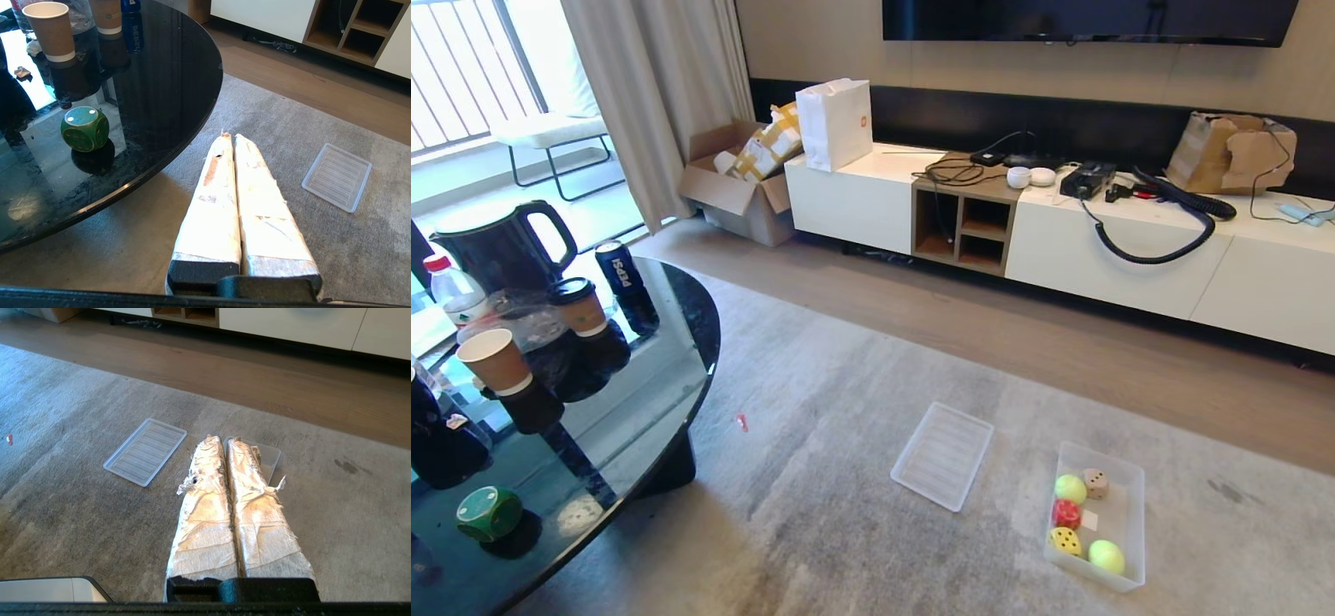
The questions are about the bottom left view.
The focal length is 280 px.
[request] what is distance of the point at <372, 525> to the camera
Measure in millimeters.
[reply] 779
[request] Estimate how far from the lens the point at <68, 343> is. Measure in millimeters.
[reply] 1562
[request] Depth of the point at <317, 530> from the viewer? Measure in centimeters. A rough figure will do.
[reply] 78
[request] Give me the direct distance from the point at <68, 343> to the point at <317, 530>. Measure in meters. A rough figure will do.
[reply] 1.61
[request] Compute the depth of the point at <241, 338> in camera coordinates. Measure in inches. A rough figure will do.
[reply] 58
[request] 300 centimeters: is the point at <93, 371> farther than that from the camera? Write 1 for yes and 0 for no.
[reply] 0
